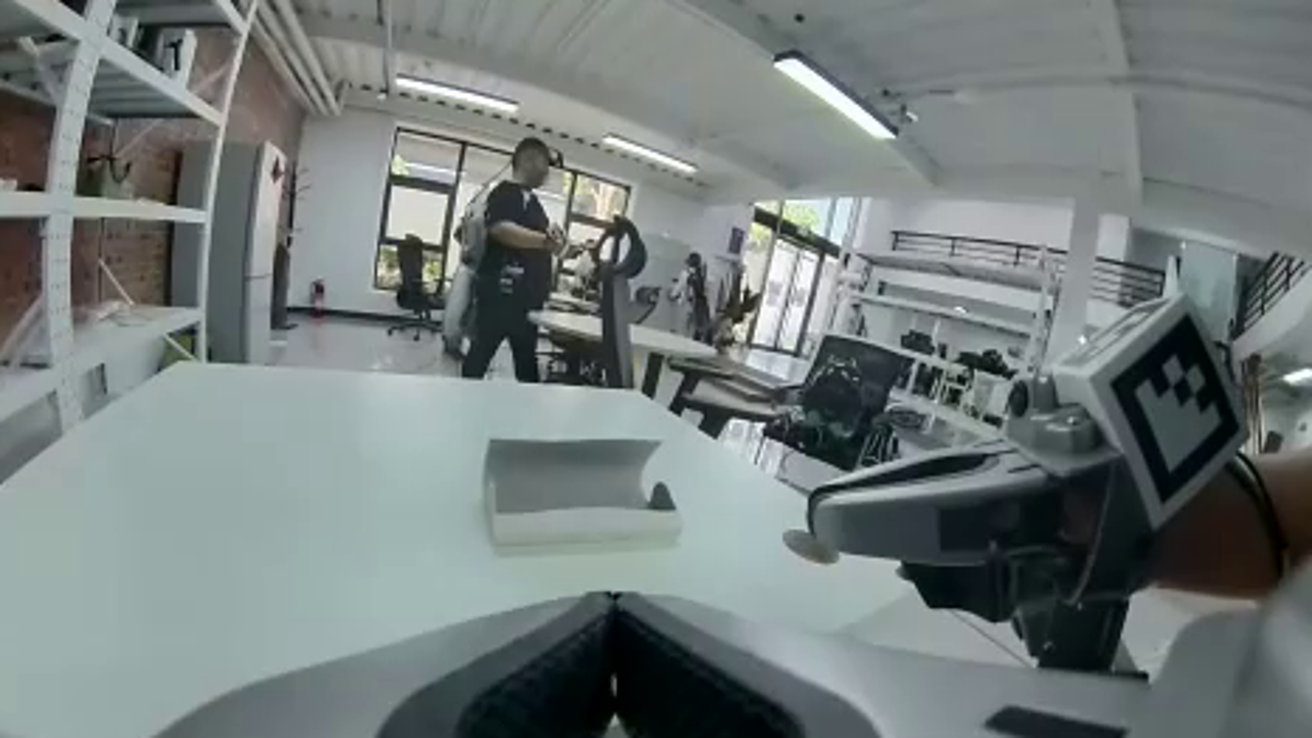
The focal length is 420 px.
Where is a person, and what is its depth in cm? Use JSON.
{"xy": [516, 257], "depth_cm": 214.6}
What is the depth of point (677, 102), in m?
3.629
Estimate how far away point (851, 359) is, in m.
2.130
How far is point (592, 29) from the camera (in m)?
2.649
